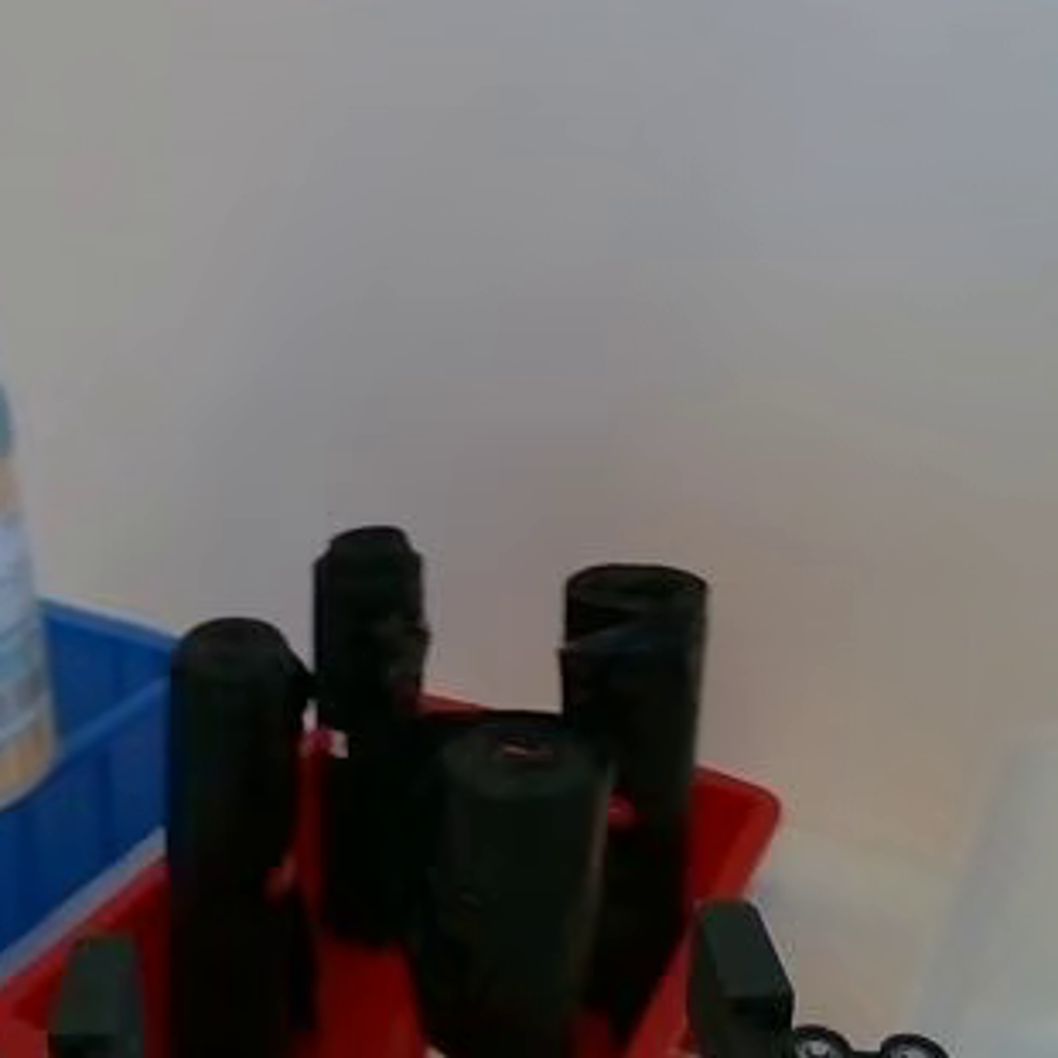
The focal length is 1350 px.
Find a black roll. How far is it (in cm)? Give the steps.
Position in the image: (240, 950)
Edges: (168, 865), (291, 865)
Apparent size = 291 - 168 = 123 px
Real size ~ 3.6 cm
Distance from the camera = focal length * real size / apparent size = 1350 * 3.6 / 123 = 39.5 cm
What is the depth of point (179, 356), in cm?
68.7
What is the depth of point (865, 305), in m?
0.52
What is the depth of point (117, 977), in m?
0.15
